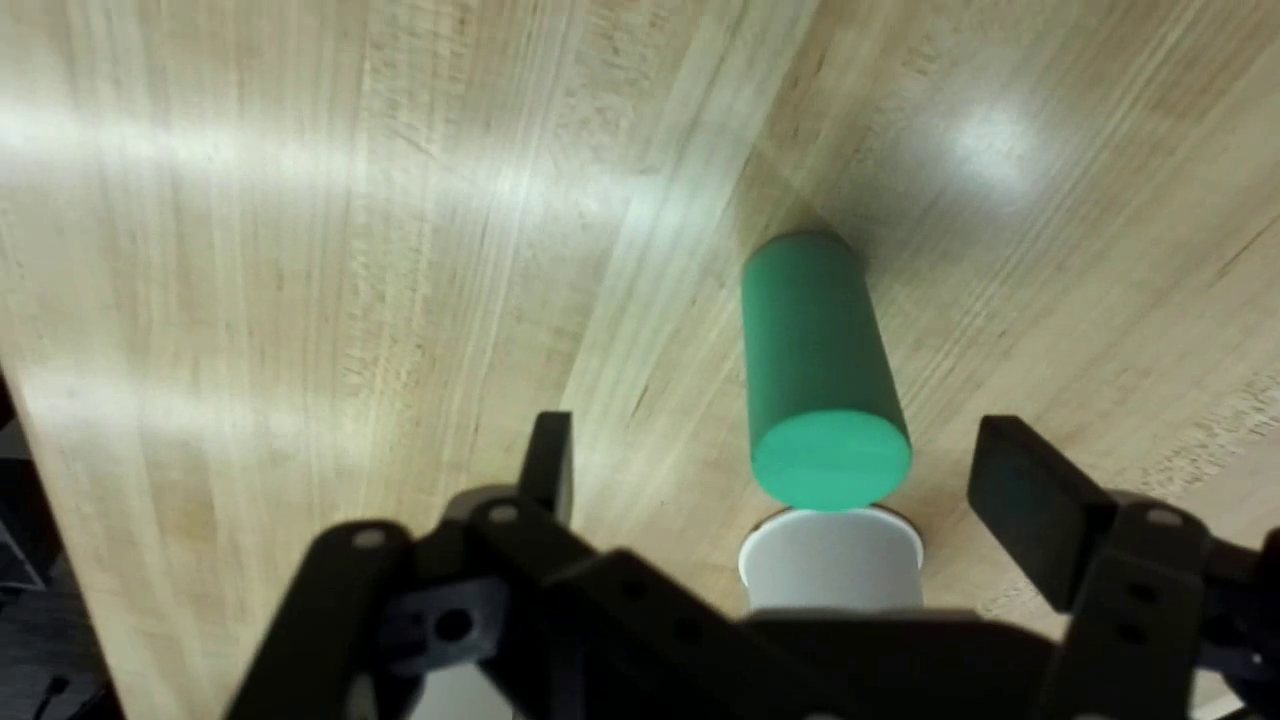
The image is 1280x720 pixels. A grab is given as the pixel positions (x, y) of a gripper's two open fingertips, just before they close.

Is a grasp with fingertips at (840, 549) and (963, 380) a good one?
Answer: No

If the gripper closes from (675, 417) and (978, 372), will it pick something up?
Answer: Yes

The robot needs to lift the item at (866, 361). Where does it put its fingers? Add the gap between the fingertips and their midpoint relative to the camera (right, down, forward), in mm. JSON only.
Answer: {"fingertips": [[706, 396], [935, 363]], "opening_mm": 59, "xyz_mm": [46, 5, 192]}

